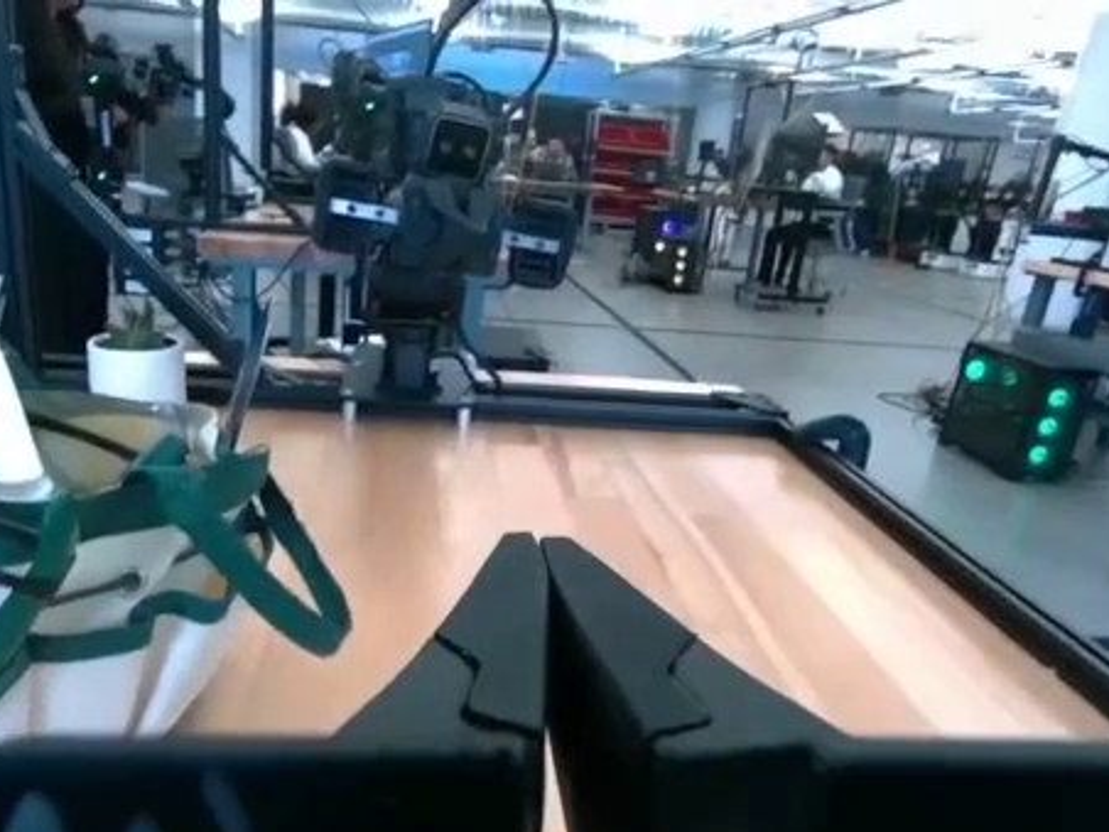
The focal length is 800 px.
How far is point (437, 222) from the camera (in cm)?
53.3
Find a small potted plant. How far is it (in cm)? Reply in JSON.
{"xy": [133, 354], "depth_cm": 62.5}
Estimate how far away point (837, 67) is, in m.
4.636
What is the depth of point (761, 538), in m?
0.562
